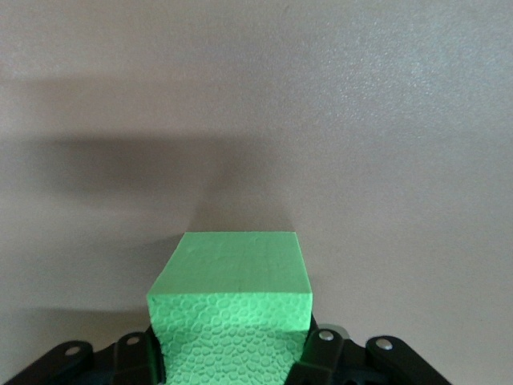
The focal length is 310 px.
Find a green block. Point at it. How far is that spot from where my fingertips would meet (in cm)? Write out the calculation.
Where the fingertips would meet: at (238, 306), depth: about 16.4 cm
Green block: at (230, 297), depth: about 10.5 cm
Ahead = object depth - fingertip depth = 10.5 - 16.4 = -5.9 cm
Right of the fingertips: about 0.1 cm
Down from the fingertips: about -2.5 cm
Distance = sqrt(ahead^2 + right^2 + down^2) = sqrt((-5.9)^2 + 0.1^2 + (-2.5)^2) = 6.4 cm
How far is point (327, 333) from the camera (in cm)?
11.4
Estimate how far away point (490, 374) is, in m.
0.185
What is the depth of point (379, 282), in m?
0.172
